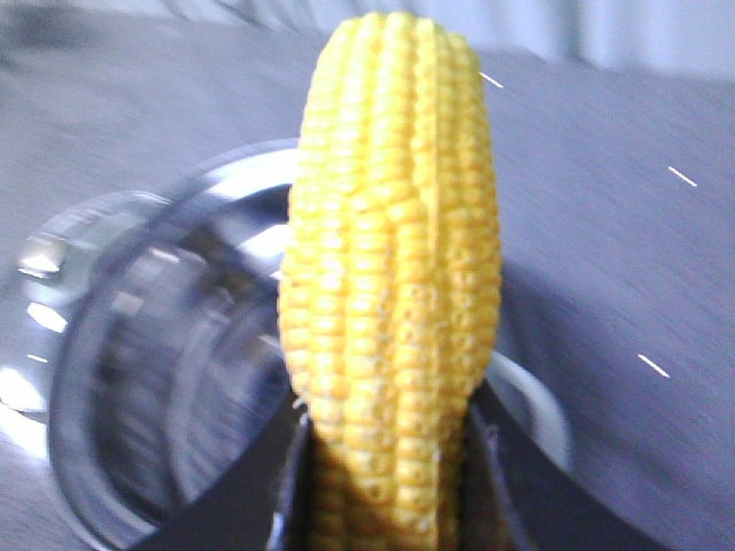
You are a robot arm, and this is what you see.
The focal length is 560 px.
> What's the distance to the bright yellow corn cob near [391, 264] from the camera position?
8.8 cm
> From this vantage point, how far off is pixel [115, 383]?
33.5 cm
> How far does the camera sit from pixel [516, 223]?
44.5 cm
